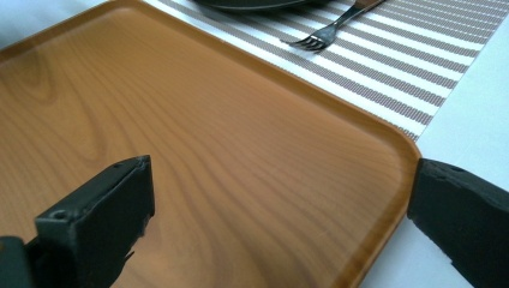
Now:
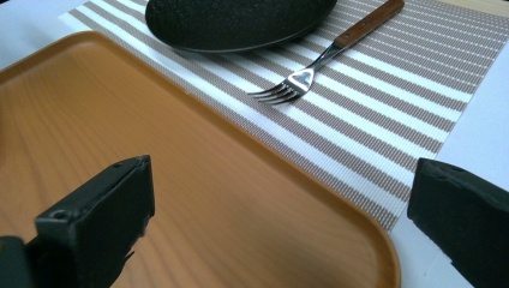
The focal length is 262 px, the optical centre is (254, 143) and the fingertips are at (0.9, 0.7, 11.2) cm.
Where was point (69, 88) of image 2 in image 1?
[109, 44]
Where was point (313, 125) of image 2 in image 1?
[338, 69]
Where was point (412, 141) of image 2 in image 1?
[429, 80]
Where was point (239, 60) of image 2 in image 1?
[266, 21]
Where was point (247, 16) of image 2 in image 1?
out of view
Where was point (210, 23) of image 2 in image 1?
out of view
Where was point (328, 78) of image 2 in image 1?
[349, 34]
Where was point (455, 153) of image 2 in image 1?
[470, 91]
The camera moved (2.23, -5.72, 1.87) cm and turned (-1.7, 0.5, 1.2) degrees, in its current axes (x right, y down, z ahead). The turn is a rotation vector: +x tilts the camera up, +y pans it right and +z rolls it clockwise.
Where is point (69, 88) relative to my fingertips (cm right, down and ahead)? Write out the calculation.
Match in image 1: (109, 44)
Lens distortion: small
Corrected for the turn = (109, 44) rotated by (1.7, -0.5, -1.2) degrees = (102, 38)
Parallax in y = 38 - 88 = -50 px
Pixels from centre = 38 - 143 = -105 px
Depth = (focal length * move down - pixels from centre * move ahead) / parallax = (262 * (-5.72) - (-105) * 1.87) / (-50) = (-1498.64 - (-196.35)) / (-50) = -1302.29 / (-50) = 26.0 cm
Right of the camera ≈ -18.6 cm
Down from the camera ≈ -5.6 cm
From the fingertips = (right, down, depth) - fingertips = (-18.6, -5.6, 26.0) - (0.9, 0.7, 11.2) = (-19.5, -6.3, 14.8) cm
Between the fingers? no
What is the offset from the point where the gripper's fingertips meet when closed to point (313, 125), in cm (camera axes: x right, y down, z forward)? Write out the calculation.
Match in image 1: (338, 69)
Lens distortion: small
Corrected for the turn = (338, 69) rotated by (1.7, -0.5, -1.2) degrees = (335, 59)
Parallax in y = 59 - 125 = -66 px
Pixels from centre = 59 - 143 = -84 px
Depth = (focal length * move down - pixels from centre * move ahead) / parallax = (262 * (-5.72) - (-84) * 1.87) / (-66) = (-1498.64 - (-157.08)) / (-66) = -1341.56 / (-66) = 20.3 cm
Right of the camera = (x - centre x) * depth / focal length = (313 - 254) * 20.3 / 262 = 4.6 cm
Down from the camera = (y - centre y) * depth / focal length = (125 - 143) * 20.3 / 262 = -1.4 cm
From the fingertips = (right, down, depth) - fingertips = (4.6, -1.4, 20.3) - (0.9, 0.7, 11.2) = (3.7, -2.1, 9.1) cm
Between the fingers? no
